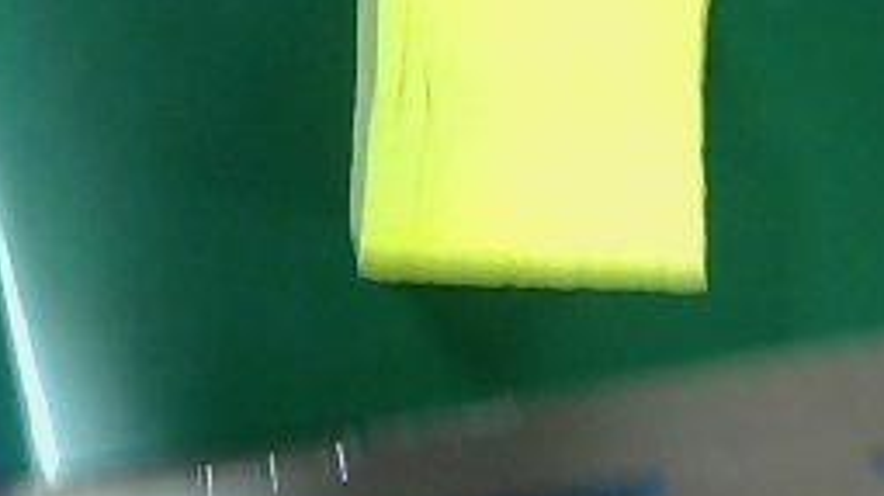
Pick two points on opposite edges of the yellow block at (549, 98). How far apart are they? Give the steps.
Real span ≈ 6.6 cm
Edges: (357, 92), (700, 103)
Span in pixels = sqrt((700 - 357)^2 + (103 - 92)^2) = 343 px
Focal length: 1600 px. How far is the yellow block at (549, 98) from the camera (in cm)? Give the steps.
Depth = focal length * real span / span in pixels = 1600 * 6.6 / 343 = 30.8 cm
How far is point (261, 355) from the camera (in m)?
0.33
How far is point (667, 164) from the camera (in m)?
0.31
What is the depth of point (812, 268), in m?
0.33
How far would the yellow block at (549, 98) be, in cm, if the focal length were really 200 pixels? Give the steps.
Depth = focal length * real span / span in pixels = 200 * 6.6 / 343 = 3.8 cm
